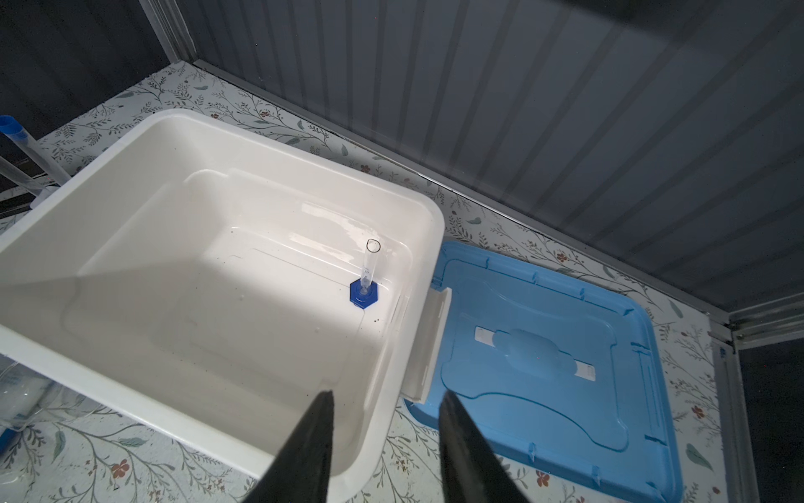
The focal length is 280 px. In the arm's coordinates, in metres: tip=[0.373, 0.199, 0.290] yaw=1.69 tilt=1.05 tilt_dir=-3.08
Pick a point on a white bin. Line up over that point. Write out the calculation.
White bin: pixel (180, 269)
Going straight down, the gripper lands at: (367, 422)
Offset right in the image ≈ -0.246 m
Offset up in the image ≈ 0.169 m
Image right, in the arm's axes = (cos(yaw), sin(yaw)) = (cos(1.69), sin(1.69)) = (-0.119, 0.993)
Image up, in the arm's axes = (-sin(yaw), cos(yaw)) = (-0.993, -0.119)
Move = offset right × image right + offset up × image up = -0.246 × (-0.119, 0.993) + 0.169 × (-0.993, -0.119) = (-0.139, -0.264) m
New position = tip + move = (0.373, 0.199) + (-0.139, -0.264) = (0.234, -0.065) m
Length of the move = √((-0.139)² + (-0.264)²) = 0.298 m
Lined up before moving (within 0.02 m)? 0.298 ≥ 0.02, so no
